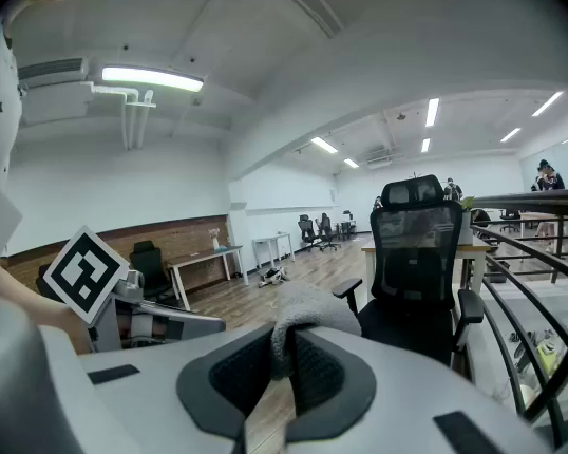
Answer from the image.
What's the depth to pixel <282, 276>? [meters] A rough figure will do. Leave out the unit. 2.8
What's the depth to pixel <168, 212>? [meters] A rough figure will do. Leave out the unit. 2.4
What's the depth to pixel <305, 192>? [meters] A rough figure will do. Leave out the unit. 5.3
